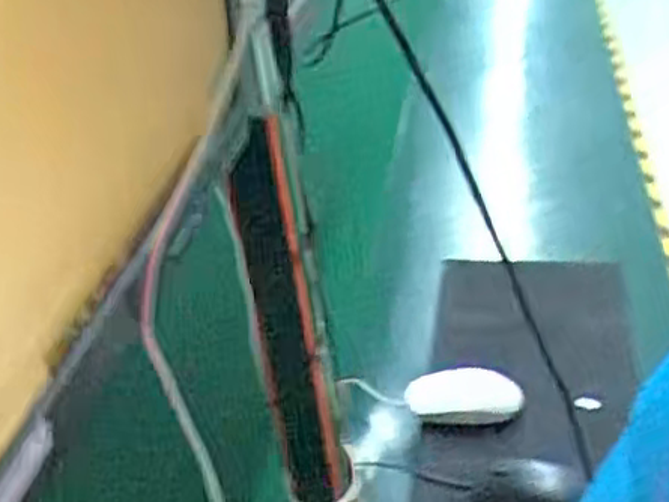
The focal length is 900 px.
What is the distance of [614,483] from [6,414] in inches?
10.10

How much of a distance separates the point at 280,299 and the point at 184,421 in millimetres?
241

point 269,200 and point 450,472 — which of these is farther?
point 450,472

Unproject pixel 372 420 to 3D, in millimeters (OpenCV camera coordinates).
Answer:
(39, 177, 936)

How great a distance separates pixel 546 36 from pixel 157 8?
183.2 centimetres

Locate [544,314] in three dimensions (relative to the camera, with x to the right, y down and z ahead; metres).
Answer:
(0.243, 0.074, 1.035)

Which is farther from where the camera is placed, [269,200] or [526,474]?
[526,474]

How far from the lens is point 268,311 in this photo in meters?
0.68

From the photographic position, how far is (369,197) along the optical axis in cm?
137.1

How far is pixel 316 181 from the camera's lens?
3.946ft

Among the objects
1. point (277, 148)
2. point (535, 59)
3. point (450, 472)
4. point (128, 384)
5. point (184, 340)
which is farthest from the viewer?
point (535, 59)

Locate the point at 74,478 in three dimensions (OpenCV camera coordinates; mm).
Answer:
(-131, 115, 455)

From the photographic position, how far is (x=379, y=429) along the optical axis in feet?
3.08

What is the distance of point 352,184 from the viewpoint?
1.30 metres

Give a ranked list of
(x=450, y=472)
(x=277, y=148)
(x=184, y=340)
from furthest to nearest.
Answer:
1. (x=450, y=472)
2. (x=184, y=340)
3. (x=277, y=148)

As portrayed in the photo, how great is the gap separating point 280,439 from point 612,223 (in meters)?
1.03

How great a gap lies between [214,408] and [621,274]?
24.50 inches

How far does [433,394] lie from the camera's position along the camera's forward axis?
2.898ft

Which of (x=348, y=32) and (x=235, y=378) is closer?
(x=235, y=378)

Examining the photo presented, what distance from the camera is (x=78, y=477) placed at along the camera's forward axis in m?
0.46

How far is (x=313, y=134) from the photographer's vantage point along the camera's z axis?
1.11 meters

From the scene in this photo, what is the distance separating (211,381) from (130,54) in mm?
255

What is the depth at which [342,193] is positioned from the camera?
128.0 cm
